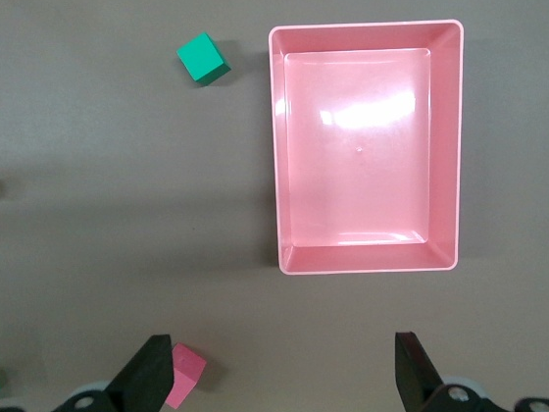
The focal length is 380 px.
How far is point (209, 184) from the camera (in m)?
0.598
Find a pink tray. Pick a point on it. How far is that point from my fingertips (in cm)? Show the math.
Where the fingertips would meet: pixel (284, 338), depth ≈ 16.4 cm
Pink tray: pixel (365, 258), depth ≈ 55.4 cm
Ahead = object depth - fingertip depth = 55.4 - 16.4 = 39.0 cm
Right of the fingertips ≈ 9.2 cm
Down from the fingertips ≈ 2.5 cm
Total distance = √(ahead² + right² + down²) = √(39.0² + 9.2² + 2.5²) = 40.1 cm
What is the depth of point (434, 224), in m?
0.573
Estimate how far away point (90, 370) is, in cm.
65.6
